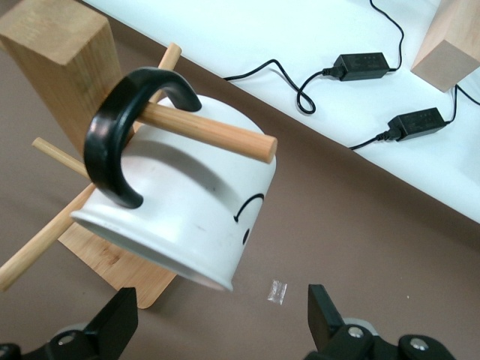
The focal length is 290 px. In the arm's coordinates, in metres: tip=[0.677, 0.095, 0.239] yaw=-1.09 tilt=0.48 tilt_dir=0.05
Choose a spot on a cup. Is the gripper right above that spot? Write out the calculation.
Cup: pixel (177, 200)
Spot straight below the gripper: (224, 293)
Offset right in the image ≈ -0.028 m
Offset up in the image ≈ 0.039 m
Image right, in the arm's axes = (cos(yaw), sin(yaw)) = (cos(-1.09), sin(-1.09)) = (0.462, -0.887)
Image up, in the arm's axes = (-sin(yaw), cos(yaw)) = (0.887, 0.462)
Move = offset right × image right + offset up × image up = -0.028 × (0.462, -0.887) + 0.039 × (0.887, 0.462) = (0.022, 0.043) m
Goal = tip + move = (0.677, 0.095) + (0.022, 0.043) = (0.699, 0.138) m
Distance to move = √(0.022² + 0.043²) = 0.048 m
Lined up (within 0.02 m)? 0.048 ≥ 0.02, so no
